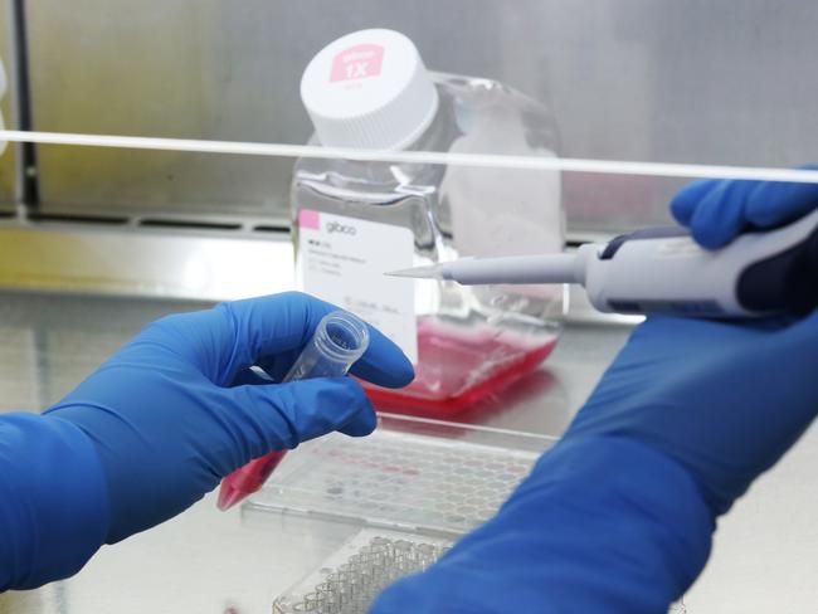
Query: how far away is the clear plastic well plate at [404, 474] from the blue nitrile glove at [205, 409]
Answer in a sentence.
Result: I'd say 115 millimetres.
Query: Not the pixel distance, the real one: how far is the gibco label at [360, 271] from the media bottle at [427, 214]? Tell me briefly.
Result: Just about 33 millimetres.
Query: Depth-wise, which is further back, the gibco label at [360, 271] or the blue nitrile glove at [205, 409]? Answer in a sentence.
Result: The more distant is the gibco label.
